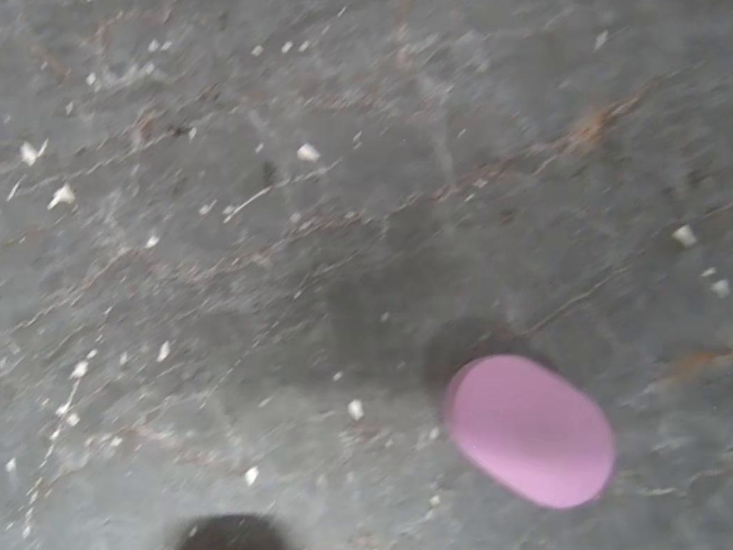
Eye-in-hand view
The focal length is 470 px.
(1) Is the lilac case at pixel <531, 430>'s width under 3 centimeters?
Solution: No.
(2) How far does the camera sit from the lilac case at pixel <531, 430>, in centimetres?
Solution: 16.9
